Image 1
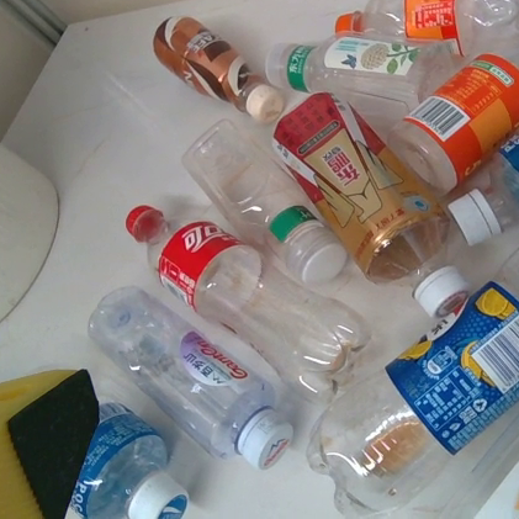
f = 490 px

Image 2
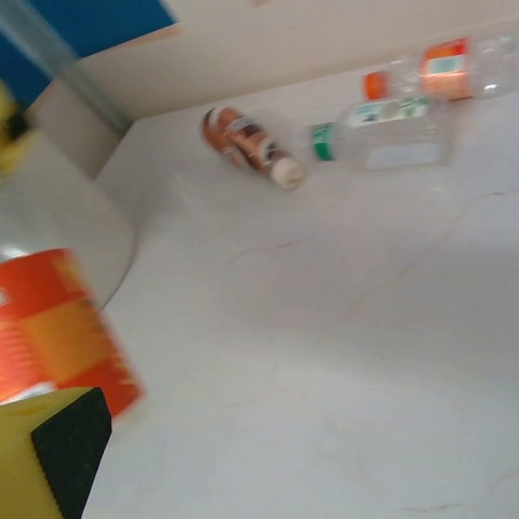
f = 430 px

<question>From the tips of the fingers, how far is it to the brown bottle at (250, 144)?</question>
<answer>436 mm</answer>
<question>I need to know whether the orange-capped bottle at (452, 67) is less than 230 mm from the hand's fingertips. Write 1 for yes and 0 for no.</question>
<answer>0</answer>
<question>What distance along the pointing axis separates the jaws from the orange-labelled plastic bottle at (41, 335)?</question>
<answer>64 mm</answer>
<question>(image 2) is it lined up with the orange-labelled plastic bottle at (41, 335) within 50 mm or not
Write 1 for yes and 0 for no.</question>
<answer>0</answer>
